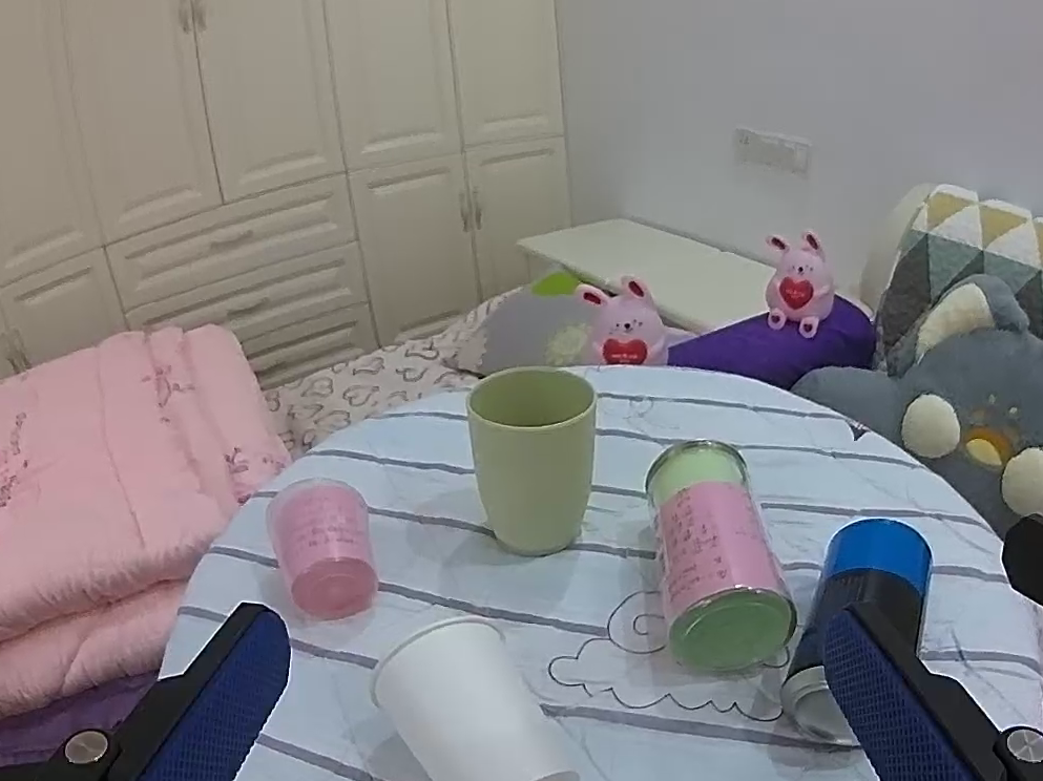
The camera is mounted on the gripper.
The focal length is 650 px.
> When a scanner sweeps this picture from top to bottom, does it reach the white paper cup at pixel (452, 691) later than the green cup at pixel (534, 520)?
yes
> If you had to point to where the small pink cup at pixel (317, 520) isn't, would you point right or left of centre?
right
